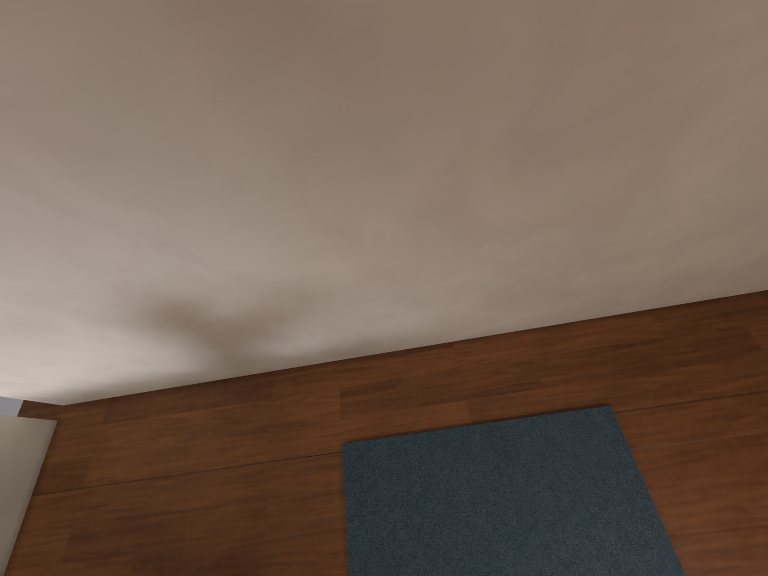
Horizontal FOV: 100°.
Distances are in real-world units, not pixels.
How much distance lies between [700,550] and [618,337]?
3.295 feet

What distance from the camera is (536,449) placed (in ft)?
5.573

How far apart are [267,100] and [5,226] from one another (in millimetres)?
787

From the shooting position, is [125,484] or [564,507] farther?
[125,484]

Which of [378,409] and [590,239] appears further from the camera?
[378,409]

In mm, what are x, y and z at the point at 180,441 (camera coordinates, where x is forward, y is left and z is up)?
(2021, 1280, -966)

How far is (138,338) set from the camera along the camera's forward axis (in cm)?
147.1

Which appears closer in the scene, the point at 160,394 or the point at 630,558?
the point at 630,558

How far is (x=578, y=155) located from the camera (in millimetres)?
837

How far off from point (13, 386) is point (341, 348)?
1856 millimetres

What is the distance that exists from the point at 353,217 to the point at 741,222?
147.4cm

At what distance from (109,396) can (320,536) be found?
5.683ft

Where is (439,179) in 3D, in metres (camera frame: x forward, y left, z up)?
(0.852, -0.147, 0.288)

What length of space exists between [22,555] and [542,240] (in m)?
3.236

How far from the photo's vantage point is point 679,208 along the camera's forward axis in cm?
109.4

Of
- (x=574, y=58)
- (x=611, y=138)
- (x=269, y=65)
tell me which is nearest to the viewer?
(x=269, y=65)

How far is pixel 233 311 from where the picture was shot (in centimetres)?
135.4

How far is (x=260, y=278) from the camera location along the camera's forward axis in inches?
45.71

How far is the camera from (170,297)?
3.937 ft

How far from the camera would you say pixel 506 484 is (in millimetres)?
1647

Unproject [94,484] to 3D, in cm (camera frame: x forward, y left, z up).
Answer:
(197.7, 178.2, -120.9)

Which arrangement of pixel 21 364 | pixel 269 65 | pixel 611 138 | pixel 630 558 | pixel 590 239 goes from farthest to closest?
pixel 21 364, pixel 630 558, pixel 590 239, pixel 611 138, pixel 269 65

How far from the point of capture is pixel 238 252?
101.7 centimetres
